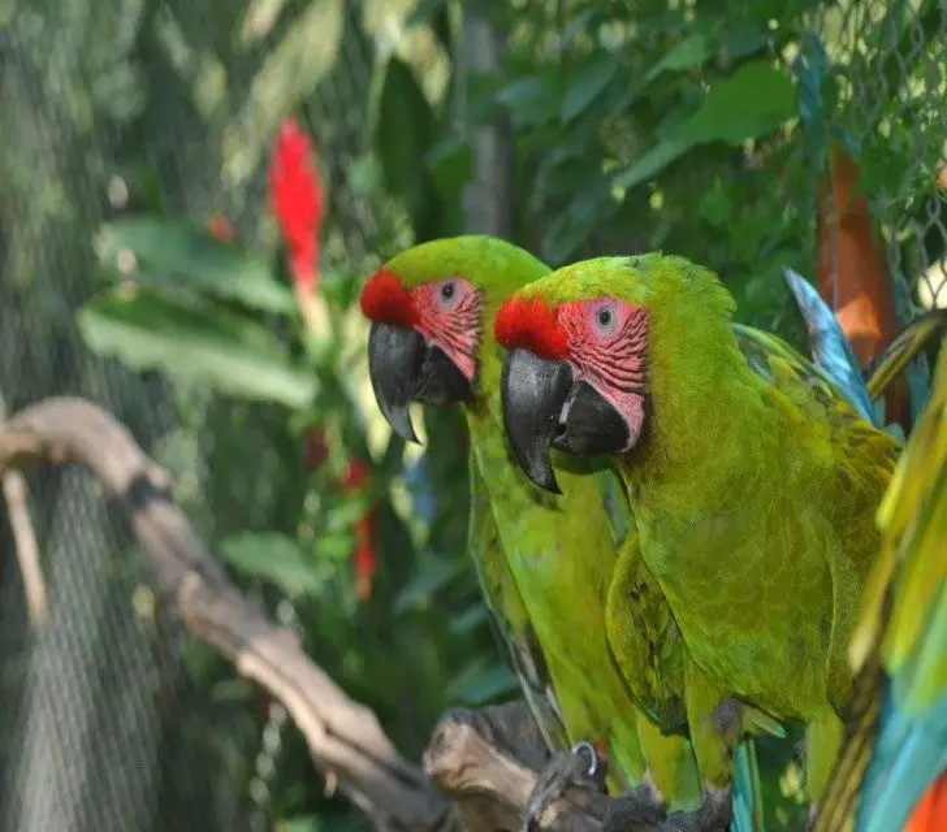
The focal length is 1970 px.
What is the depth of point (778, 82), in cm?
110.7
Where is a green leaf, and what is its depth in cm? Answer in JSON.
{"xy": [195, 346], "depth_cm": 178.4}
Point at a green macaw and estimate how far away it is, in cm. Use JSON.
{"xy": [517, 516], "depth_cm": 114.4}
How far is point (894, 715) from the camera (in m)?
0.784
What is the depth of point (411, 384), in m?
1.156
